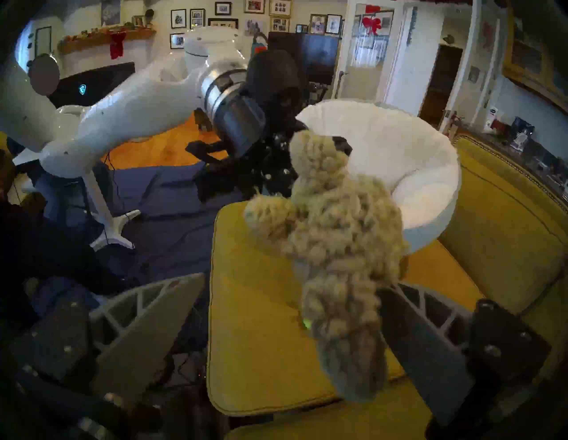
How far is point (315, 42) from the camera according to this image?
3461mm

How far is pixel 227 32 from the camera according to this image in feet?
0.744

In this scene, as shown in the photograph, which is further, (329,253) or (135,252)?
(135,252)

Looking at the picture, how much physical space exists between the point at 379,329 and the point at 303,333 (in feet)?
1.152

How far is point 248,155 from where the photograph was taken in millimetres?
162

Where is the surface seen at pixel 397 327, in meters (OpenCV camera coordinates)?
(0.044, 0.041, 0.075)

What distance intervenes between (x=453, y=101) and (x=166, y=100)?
1.807m

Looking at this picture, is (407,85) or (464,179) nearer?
(464,179)

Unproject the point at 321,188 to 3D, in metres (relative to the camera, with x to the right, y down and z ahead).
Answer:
(0.019, -0.013, 0.098)

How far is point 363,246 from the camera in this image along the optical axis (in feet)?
0.295

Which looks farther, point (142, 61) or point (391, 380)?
point (142, 61)

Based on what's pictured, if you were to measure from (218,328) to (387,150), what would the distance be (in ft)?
1.797

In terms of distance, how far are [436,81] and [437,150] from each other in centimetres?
491.1

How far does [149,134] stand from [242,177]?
0.214 m

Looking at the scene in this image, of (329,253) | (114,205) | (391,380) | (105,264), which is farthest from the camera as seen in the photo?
(114,205)

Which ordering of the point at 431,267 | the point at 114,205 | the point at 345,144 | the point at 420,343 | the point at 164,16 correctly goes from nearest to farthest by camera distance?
the point at 420,343 < the point at 345,144 < the point at 431,267 < the point at 114,205 < the point at 164,16

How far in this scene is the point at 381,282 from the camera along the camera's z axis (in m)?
0.092

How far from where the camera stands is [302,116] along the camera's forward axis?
598mm

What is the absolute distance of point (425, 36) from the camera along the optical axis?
7.794 feet

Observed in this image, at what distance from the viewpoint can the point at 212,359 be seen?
1.241 feet

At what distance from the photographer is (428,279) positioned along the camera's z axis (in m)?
0.492

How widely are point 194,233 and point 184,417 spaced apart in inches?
42.49

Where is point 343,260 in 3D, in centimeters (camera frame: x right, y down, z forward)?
(2.7, 1.8, 9.0)
